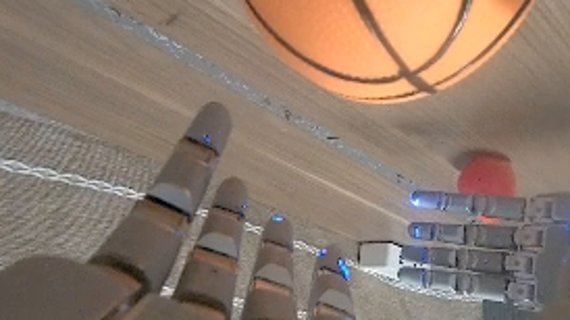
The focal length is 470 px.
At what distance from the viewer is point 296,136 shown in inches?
17.75

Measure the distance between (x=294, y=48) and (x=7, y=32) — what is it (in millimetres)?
332

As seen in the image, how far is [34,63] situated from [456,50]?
396 mm

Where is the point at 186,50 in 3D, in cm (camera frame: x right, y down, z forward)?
(-7.2, -7.3, 36.4)

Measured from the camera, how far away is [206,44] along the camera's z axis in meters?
0.351

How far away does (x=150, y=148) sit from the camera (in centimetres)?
56.0

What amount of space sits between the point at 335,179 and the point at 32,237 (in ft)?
1.091

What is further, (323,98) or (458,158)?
(458,158)

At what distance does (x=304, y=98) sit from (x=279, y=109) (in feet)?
0.108

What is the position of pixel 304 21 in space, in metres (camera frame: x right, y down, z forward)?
(0.006, -0.036, 0.140)

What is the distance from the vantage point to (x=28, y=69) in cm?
44.1

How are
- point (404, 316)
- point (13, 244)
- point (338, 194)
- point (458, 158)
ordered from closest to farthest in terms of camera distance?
point (458, 158) → point (13, 244) → point (338, 194) → point (404, 316)

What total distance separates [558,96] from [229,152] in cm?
32.0

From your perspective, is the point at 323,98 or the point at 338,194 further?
the point at 338,194

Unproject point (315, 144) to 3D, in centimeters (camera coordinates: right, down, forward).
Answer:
(3.1, -1.2, 45.9)

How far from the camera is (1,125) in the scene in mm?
513

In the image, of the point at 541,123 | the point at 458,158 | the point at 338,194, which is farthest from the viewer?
the point at 338,194

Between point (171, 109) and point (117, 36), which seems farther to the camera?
point (171, 109)

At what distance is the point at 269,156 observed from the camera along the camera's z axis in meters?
0.510

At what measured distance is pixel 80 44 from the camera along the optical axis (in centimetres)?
38.6

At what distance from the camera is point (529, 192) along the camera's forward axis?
475mm

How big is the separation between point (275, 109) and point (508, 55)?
193 mm

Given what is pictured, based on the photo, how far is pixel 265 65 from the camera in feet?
1.176
